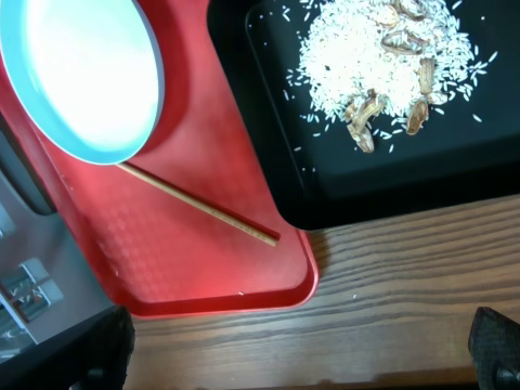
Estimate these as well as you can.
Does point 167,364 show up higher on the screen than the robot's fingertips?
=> no
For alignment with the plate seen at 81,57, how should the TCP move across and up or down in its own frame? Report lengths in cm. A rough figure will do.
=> left by 21, up by 5
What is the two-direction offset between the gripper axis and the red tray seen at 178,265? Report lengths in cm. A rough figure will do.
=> left by 14, down by 17
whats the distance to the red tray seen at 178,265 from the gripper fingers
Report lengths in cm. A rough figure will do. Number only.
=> 34
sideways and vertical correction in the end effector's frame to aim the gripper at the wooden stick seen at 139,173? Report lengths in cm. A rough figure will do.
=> left by 17, down by 6
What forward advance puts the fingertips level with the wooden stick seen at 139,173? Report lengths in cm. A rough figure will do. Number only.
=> 27
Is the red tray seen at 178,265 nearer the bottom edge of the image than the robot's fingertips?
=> no
